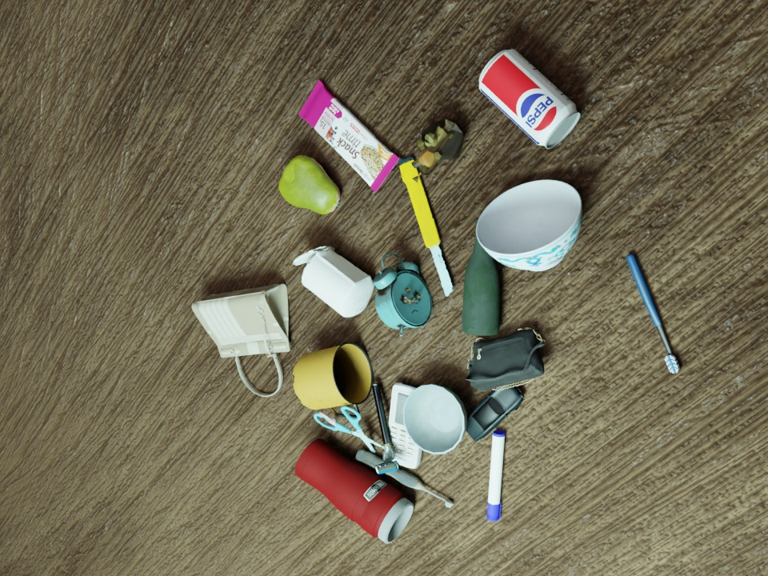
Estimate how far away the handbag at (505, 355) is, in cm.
106.3
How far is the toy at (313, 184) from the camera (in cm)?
119.8
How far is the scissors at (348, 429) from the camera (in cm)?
119.7
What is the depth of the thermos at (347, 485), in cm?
123.2
